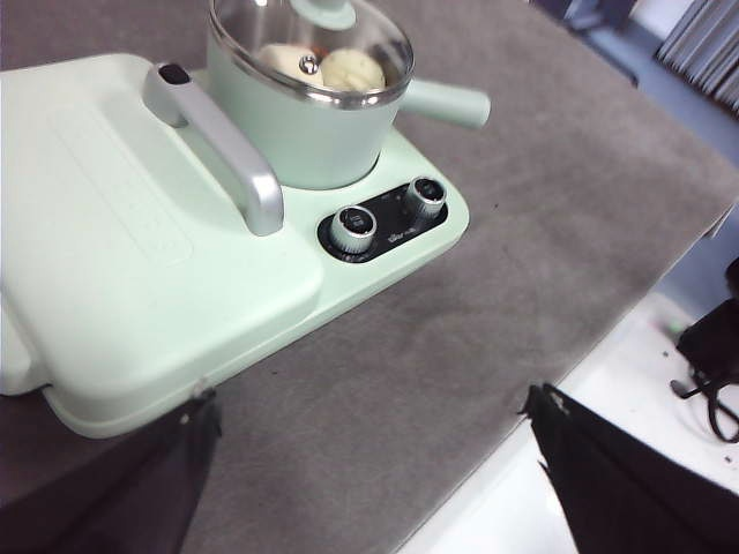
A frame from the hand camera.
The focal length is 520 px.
Question: How far away along the pointing direction is the lid at pixel <331, 52> from the gripper fingertips?
A. 59.2 cm B. 113.1 cm C. 31.0 cm
Answer: C

Question: Is the target, the lid at pixel <331, 52>, left or right of where the fingers are?
A. right B. left
Answer: B

